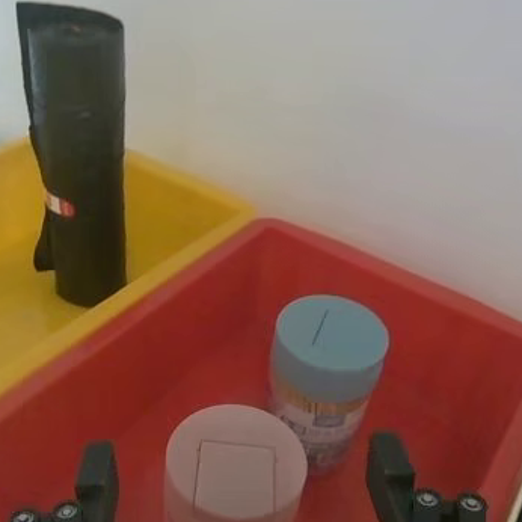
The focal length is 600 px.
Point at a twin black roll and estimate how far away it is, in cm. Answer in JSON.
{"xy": [73, 47], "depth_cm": 26.5}
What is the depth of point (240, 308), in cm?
35.1
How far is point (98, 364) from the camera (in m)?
0.262
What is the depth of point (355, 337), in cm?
25.1
